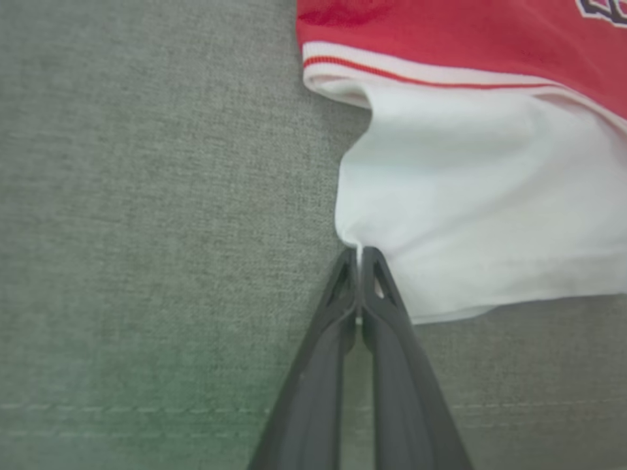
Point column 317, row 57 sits 11.1 centimetres from the camera.
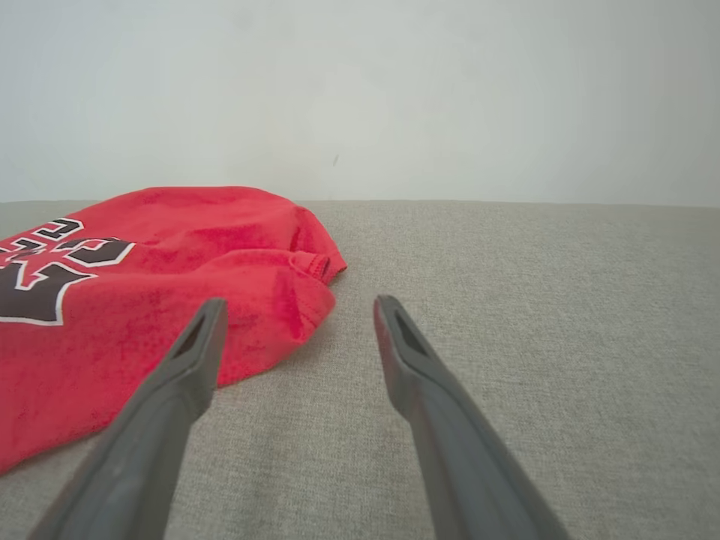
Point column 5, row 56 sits 50.9 centimetres from the camera.
